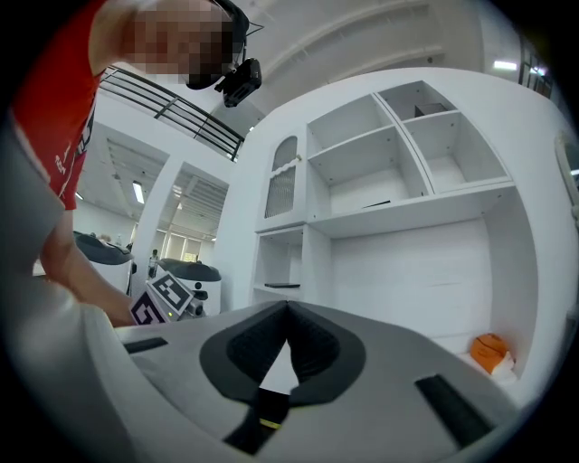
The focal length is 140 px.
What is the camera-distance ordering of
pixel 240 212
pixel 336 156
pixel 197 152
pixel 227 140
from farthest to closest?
pixel 227 140 → pixel 197 152 → pixel 240 212 → pixel 336 156

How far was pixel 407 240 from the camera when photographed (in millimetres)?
423

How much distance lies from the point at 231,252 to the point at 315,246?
40.23 inches

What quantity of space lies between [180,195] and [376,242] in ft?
10.65

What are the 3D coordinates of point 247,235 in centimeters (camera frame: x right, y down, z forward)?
(-36.9, 4.5, 113.9)

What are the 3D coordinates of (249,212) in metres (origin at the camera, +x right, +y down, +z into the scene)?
(-0.383, -0.162, 1.233)

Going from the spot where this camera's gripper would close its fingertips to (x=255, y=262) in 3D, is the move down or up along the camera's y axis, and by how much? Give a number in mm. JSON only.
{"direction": "down", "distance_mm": 92}

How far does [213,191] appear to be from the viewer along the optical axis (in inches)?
86.21

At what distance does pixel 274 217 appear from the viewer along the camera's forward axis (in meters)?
0.57

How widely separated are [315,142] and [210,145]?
238.0cm

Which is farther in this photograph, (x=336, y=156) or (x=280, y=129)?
(x=280, y=129)

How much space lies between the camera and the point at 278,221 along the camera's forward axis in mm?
554

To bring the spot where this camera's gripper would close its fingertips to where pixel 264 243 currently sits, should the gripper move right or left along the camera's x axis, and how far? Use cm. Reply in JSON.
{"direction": "left", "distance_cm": 11.5}

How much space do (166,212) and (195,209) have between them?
4.155 feet

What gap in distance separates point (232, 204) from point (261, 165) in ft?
1.94

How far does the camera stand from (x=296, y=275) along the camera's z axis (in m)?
0.70

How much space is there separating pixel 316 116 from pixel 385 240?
3.995ft

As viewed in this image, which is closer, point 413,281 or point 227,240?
point 413,281

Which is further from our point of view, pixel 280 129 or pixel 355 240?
pixel 280 129

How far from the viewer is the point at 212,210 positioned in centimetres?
289.1

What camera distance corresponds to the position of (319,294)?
475 millimetres

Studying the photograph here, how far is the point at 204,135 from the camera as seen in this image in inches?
75.35

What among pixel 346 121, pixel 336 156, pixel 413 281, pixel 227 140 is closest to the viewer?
pixel 413 281

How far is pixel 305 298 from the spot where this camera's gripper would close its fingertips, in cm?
34.6

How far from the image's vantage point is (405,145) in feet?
1.02

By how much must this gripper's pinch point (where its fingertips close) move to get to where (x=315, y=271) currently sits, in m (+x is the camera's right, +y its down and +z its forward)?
(0.095, 0.094, 0.363)

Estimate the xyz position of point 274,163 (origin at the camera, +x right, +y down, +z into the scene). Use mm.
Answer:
(-90, -377, 718)
